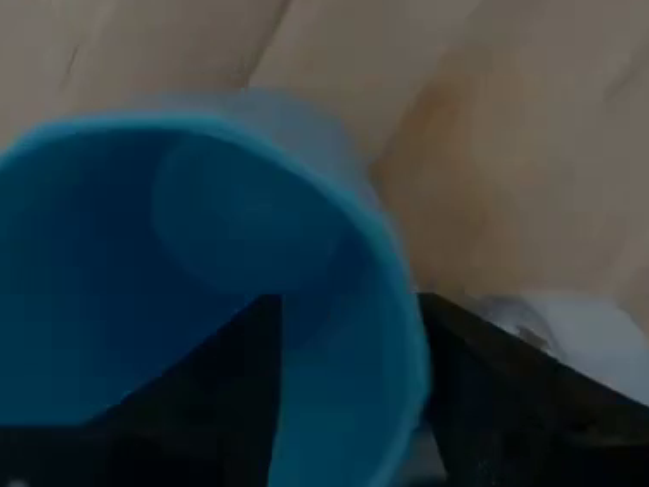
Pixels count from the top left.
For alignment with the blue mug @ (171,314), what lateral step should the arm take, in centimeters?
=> 4.7 cm left.
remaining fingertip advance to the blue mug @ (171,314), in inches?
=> Roughly 1.5 in.
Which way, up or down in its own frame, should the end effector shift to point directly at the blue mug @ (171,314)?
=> Down.
